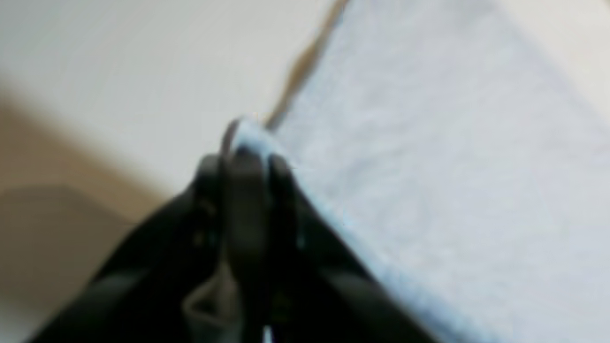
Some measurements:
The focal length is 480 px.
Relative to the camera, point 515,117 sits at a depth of fourteen inches.
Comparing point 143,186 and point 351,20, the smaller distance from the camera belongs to point 143,186.
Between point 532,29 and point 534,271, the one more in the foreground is point 534,271.
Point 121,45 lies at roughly seven inches from the camera.
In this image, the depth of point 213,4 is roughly nine inches.
